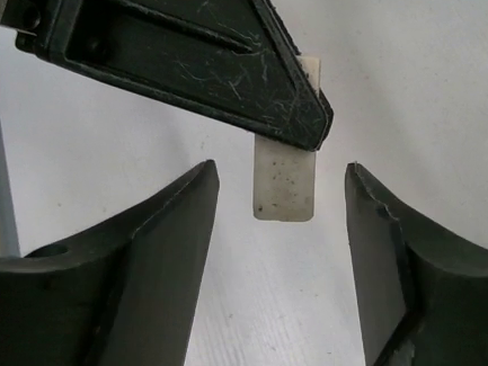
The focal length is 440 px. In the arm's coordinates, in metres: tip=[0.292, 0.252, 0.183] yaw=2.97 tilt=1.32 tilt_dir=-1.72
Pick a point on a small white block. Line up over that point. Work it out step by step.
Small white block: pixel (284, 177)
Where the gripper would land: (280, 174)
Offset right in the picture ≈ 0.003 m
Offset up in the picture ≈ -0.005 m
Picture right, in the arm's axes = (cos(yaw), sin(yaw)) = (cos(2.97), sin(2.97)) = (-0.985, 0.171)
Picture up, in the arm's axes = (-sin(yaw), cos(yaw)) = (-0.171, -0.985)
Move = offset right · picture right + offset up · picture up = 0.003 · (-0.985, 0.171) + (-0.005) · (-0.171, -0.985) = (-0.002, 0.005) m
Target = tip + move = (0.292, 0.252) + (-0.002, 0.005) = (0.290, 0.257) m
Length of the move = √((-0.002)² + 0.005²) = 0.005 m
Lined up before moving (within 0.02 m)? 0.005 < 0.02, so yes
